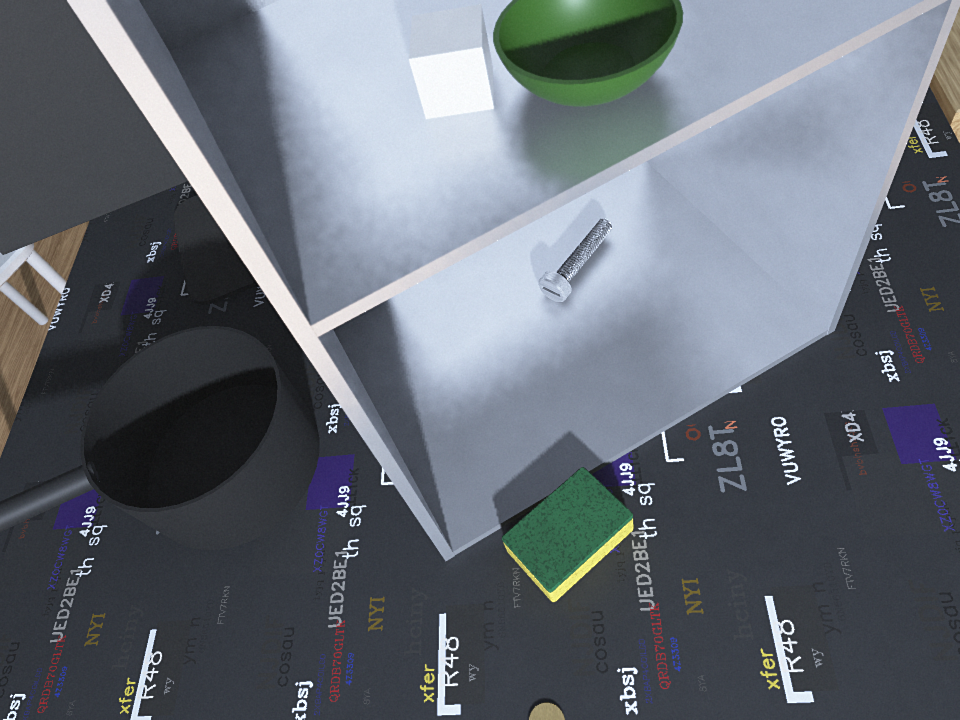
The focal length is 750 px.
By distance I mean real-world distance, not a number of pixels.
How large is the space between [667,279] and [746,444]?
17.5 cm

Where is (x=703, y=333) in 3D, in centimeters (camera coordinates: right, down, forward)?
(19.7, -2.3, 65.7)

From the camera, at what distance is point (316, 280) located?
347 mm

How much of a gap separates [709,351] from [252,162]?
416 millimetres

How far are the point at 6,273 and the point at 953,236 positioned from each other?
1632 mm

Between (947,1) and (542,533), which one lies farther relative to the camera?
(542,533)

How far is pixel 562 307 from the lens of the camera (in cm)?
69.9

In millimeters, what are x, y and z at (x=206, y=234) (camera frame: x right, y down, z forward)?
(-307, -141, 837)

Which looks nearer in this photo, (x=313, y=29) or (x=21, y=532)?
(x=313, y=29)

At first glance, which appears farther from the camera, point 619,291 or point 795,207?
point 619,291

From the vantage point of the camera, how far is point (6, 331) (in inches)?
81.48

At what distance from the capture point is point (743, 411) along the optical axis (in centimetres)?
61.9

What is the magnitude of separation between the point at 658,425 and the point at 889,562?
0.626 ft

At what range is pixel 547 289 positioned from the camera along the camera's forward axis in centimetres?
69.6

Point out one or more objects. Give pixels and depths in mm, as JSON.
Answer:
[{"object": "block", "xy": [452, 61], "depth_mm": 367}, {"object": "sponge", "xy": [568, 533], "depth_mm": 557}]

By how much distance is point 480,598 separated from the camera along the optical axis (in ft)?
1.883

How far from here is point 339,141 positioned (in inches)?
15.68

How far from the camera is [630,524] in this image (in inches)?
22.24
